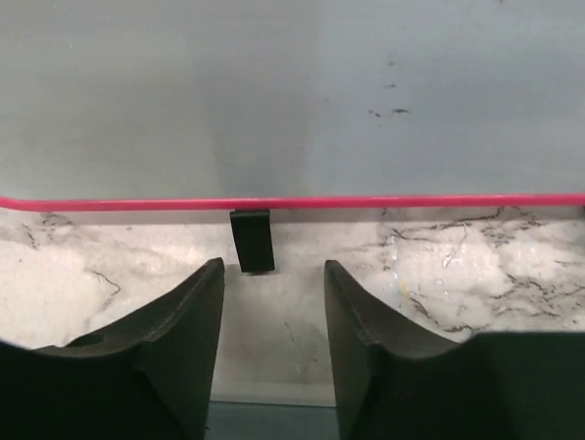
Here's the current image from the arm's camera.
Input: From where the camera stands, is the point at (17, 381) or the point at (47, 217) closer?
Output: the point at (17, 381)
Input: What's the depth to the point at (321, 312)?
Output: about 6.0 inches
Input: how far between the point at (17, 381) and the point at (410, 316)
Output: about 5.3 inches
Input: Distance of the point at (100, 311) from the lens?
Output: about 6.1 inches
Input: How far would I have to move to get from the point at (321, 312) to the point at (47, 217) in a straight line?
Output: about 4.8 inches
Input: Say the depth of the point at (410, 316).
Output: about 5.9 inches
Input: If I'm looking through this camera, how far away is the point at (308, 224)?
Output: about 6.2 inches
Input: Tell me the distance between the camera and the point at (487, 247).
Output: about 6.1 inches
